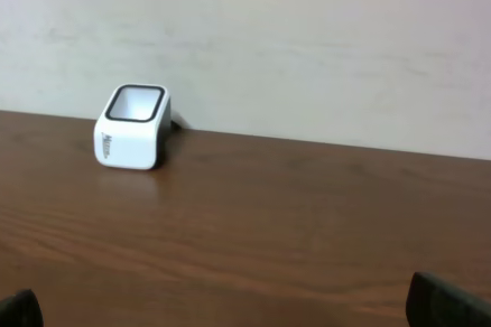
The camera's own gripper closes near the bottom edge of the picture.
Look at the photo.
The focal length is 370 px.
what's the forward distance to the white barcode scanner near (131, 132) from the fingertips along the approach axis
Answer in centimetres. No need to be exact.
39 cm
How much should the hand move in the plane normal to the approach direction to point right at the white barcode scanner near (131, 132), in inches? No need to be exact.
4 in left; 3 in down
